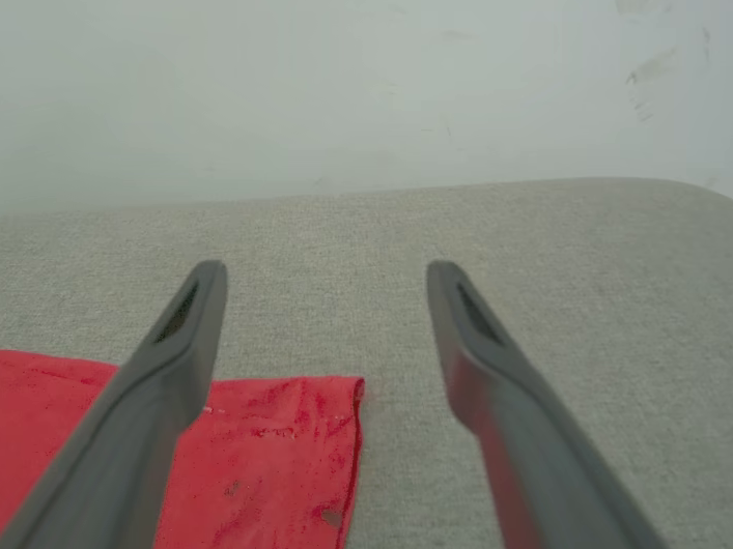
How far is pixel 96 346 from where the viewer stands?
257mm

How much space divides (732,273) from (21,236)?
18.70 inches

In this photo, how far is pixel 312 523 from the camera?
0.611 feet

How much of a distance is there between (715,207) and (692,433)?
223 millimetres

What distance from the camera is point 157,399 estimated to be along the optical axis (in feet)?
0.237

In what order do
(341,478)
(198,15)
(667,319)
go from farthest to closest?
(198,15) → (667,319) → (341,478)

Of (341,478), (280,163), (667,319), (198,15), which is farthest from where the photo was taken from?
(280,163)

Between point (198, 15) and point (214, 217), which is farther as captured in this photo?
point (198, 15)

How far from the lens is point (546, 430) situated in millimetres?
72

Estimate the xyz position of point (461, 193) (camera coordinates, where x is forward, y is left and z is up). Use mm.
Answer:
(394, -73, 63)

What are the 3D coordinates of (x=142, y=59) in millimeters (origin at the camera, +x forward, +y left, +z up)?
(483, 227, 219)

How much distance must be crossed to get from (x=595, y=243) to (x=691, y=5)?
0.337 meters

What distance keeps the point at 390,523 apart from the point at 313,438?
0.143 ft

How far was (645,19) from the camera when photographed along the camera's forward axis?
1.633ft

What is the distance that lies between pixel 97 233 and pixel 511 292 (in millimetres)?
287

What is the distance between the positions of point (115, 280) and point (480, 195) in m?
0.264

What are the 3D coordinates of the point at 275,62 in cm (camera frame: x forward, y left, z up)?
(49.6, 9.2, 21.6)

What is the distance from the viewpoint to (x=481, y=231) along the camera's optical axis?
0.339 m

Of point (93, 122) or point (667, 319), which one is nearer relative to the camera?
point (667, 319)

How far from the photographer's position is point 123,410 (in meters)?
0.069

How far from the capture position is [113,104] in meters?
0.508

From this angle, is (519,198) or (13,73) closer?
(519,198)

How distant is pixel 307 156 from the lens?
0.562 metres
